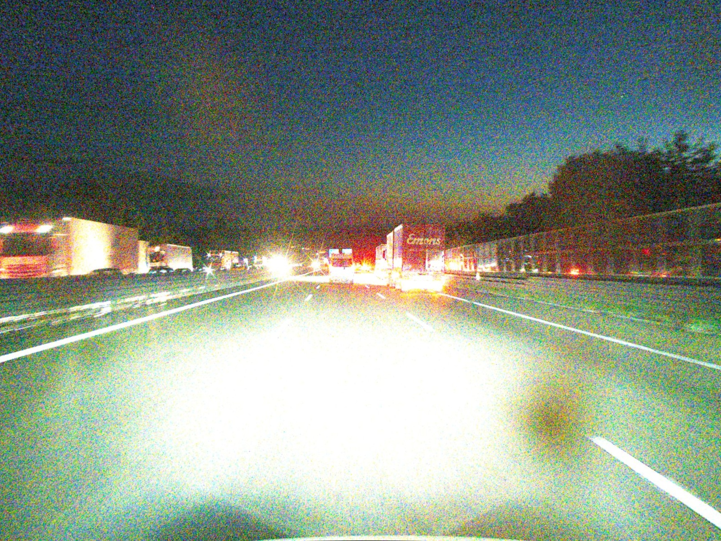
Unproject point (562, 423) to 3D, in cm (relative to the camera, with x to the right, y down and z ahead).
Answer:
(204, 148, 737)

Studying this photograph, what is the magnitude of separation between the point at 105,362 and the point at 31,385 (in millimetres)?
2115

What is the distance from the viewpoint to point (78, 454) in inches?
233

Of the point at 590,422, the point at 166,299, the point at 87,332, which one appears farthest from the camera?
the point at 166,299

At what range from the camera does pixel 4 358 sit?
11.6m

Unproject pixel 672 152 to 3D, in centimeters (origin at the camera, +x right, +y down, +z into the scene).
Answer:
(1986, -716, 4625)

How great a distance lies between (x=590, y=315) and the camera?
24922mm

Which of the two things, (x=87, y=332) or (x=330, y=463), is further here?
(x=87, y=332)

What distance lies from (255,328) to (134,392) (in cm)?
894

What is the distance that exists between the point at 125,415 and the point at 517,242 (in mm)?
44165

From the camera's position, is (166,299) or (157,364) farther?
(166,299)

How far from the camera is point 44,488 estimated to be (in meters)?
5.06

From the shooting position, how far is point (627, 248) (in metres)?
29.5

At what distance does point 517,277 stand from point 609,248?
50.8 ft

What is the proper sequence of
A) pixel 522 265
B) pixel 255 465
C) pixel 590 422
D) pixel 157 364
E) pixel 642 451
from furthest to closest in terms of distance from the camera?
pixel 522 265 → pixel 157 364 → pixel 590 422 → pixel 642 451 → pixel 255 465

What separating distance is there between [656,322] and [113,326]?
15.5m

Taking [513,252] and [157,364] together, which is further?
[513,252]

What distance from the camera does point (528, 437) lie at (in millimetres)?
6724

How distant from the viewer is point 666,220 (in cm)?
2862

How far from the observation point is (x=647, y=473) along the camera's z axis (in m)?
5.49

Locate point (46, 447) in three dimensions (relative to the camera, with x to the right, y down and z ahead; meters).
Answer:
(-2.65, 1.42, 6.15)

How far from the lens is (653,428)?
23.8 feet

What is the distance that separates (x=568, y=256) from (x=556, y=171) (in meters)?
20.5
